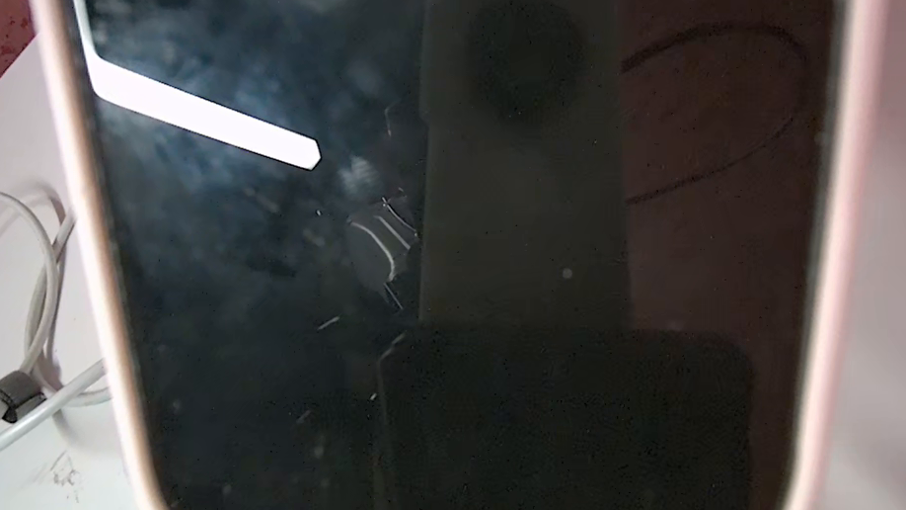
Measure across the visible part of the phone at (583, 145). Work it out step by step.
Real span ≈ 7.5 cm
Edge pixels: (61, 145), (865, 145)
Span in the image = 865 - 61 = 804 px
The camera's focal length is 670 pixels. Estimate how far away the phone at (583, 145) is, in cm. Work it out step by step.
Distance = focal length * real span / span in the image = 670 * 7.5 / 804 = 6.2 cm
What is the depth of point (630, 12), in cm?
5.8
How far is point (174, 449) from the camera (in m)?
0.072
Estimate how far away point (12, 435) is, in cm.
29.2
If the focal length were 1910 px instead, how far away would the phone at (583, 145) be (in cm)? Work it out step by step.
Distance = focal length * real span / span in the image = 1910 * 7.5 / 804 = 17.8 cm
